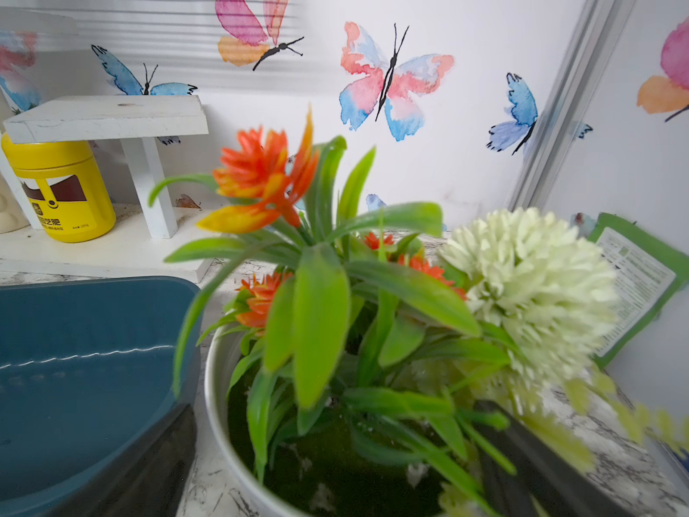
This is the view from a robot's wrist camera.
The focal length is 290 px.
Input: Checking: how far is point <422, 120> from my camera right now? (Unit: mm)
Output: 415 millimeters
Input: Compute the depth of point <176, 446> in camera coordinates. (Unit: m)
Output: 0.086 meters
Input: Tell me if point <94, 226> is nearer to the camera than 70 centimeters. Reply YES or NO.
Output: YES
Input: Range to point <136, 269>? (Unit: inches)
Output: 12.5 inches
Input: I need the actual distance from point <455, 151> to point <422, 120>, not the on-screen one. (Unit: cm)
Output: 6.6 centimeters
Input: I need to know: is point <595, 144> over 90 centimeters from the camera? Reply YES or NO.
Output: NO
